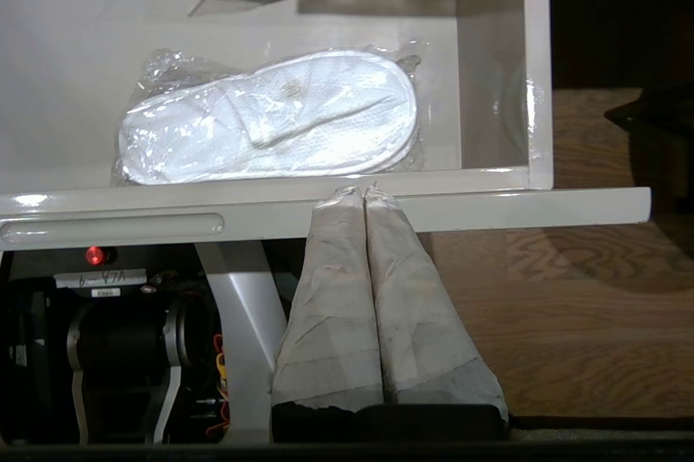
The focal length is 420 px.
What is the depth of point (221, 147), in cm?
37.2
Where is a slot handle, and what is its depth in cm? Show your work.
Location: (111, 227)
Edge pixels: (0, 236), (223, 226)
Span in pixels = sqrt((223 - 0)**2 + (236 - 226)**2) = 223 px
True span ~ 11.7 cm
Distance from the camera = focal length * true span / span in pixels = 420 * 11.7 / 223 = 22.0 cm
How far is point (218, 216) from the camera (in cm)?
21.3
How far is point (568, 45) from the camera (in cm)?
77.2
